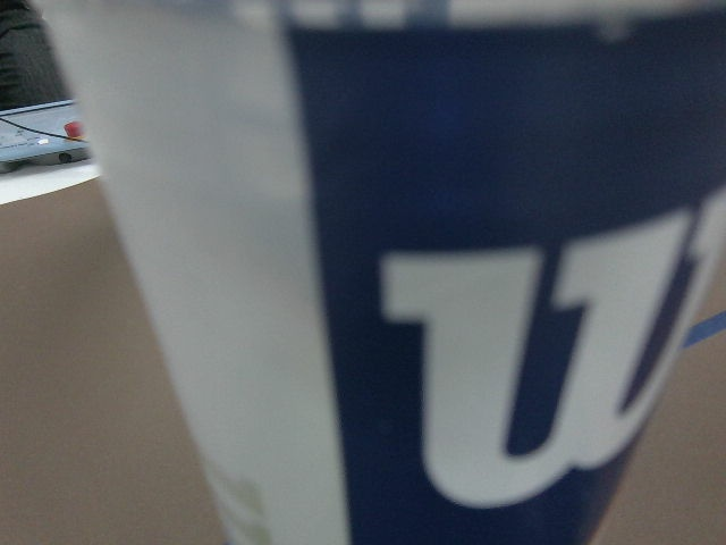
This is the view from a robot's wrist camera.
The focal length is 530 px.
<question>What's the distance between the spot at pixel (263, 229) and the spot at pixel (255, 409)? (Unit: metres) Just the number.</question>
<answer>0.043</answer>
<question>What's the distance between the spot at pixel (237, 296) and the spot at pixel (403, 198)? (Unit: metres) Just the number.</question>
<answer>0.043</answer>
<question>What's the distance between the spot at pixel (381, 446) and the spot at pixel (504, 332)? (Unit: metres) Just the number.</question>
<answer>0.033</answer>
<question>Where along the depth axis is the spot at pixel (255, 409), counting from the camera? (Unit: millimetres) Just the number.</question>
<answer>119</answer>
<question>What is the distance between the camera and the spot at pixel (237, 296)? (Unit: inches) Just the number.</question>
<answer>4.4</answer>
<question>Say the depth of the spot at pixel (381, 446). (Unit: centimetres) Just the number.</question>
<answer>10.5</answer>
